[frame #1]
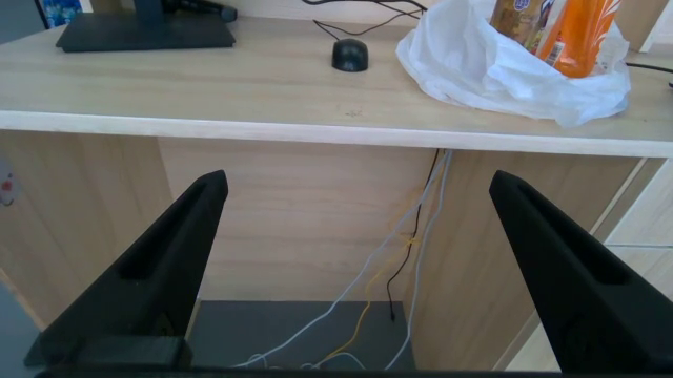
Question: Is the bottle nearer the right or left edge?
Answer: right

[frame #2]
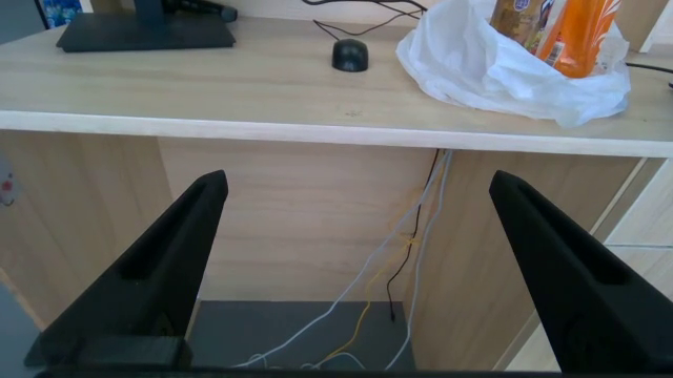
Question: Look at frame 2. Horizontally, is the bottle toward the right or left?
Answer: right

